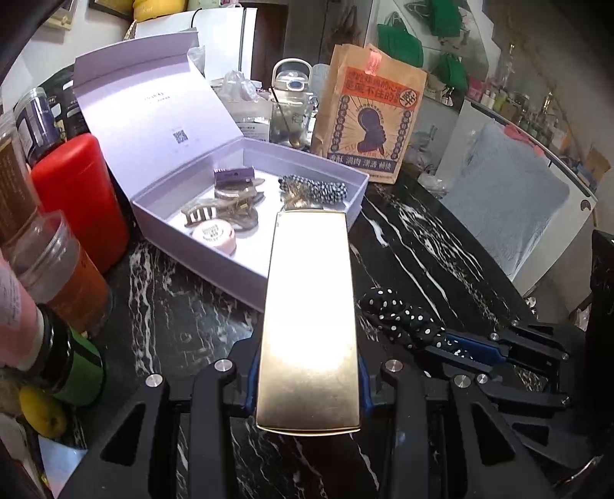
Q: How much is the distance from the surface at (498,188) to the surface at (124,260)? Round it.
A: Approximately 1.05 m.
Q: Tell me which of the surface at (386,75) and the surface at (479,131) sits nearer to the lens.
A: The nearer one is the surface at (386,75).
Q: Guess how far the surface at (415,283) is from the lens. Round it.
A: Roughly 0.26 m.
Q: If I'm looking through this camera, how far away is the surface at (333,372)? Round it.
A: Estimated at 0.08 m.
